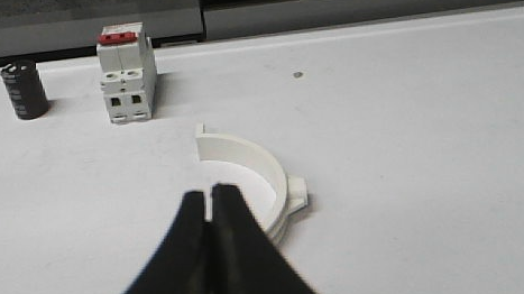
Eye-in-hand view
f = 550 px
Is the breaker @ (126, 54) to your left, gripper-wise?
yes
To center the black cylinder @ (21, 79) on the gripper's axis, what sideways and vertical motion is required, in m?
left by 0.165 m and down by 0.096 m
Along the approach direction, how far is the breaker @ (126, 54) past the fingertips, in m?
~0.334 m
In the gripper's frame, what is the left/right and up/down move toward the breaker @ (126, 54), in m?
left by 0.071 m and down by 0.069 m
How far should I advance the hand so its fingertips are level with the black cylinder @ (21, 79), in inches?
~13.7 in
